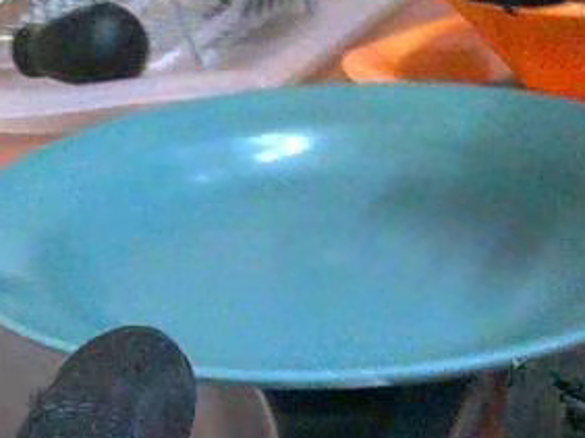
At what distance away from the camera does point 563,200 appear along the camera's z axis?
293 millimetres

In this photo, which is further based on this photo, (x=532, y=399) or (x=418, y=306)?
(x=418, y=306)

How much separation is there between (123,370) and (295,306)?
171 mm

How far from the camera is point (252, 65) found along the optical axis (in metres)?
0.49

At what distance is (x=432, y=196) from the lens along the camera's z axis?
12.39 inches

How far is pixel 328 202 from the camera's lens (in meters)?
0.32

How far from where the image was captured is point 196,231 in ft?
0.99

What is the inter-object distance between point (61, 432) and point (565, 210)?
0.801 ft

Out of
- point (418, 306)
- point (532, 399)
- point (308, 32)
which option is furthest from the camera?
point (308, 32)

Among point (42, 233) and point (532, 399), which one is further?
point (42, 233)

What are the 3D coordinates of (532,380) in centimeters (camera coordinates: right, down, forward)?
(2.7, 1.8, 9.3)

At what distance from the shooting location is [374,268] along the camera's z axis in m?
0.27

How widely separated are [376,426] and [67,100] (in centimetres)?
30.1

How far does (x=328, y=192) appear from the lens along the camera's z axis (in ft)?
1.07

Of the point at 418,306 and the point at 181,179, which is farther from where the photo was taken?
the point at 181,179

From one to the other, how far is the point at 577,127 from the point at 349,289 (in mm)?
113

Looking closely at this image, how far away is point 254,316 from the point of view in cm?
25.0

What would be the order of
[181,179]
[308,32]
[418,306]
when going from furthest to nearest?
[308,32] > [181,179] > [418,306]

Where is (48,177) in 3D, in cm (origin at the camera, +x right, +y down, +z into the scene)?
(-8.5, -1.4, 29.2)

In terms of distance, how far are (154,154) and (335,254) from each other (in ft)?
0.28

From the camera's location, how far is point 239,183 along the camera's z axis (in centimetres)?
33.0

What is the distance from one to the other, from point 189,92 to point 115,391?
0.37 m

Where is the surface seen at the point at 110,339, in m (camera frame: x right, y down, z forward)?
(-0.021, 0.014, 0.095)
